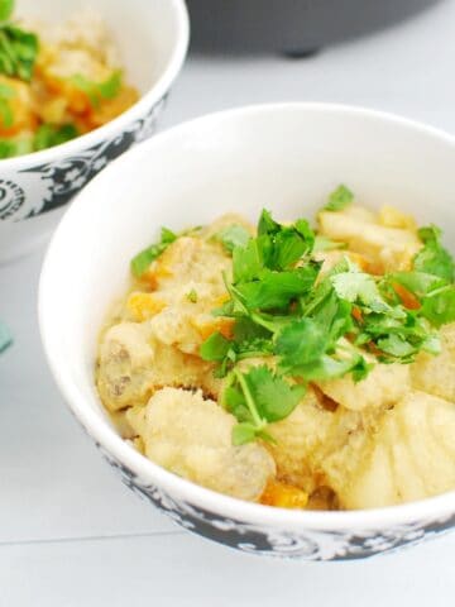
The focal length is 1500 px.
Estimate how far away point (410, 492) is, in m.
0.43
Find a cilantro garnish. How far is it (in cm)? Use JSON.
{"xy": [258, 401], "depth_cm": 43.7}
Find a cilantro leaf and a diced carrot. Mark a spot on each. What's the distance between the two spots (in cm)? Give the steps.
Cilantro leaf: at (277, 287), depth ≈ 45.3 cm
Diced carrot: at (283, 496), depth ≈ 43.6 cm
Gap across the image ≈ 6.1 cm
Depth gap = 45.3 − 43.6 = 1.7 cm
Straight-line distance = √(gap across the image² + depth gap²) = √(6.1² + 1.7²) = 6.3 cm
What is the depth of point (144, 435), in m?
0.45
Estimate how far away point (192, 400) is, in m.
0.45
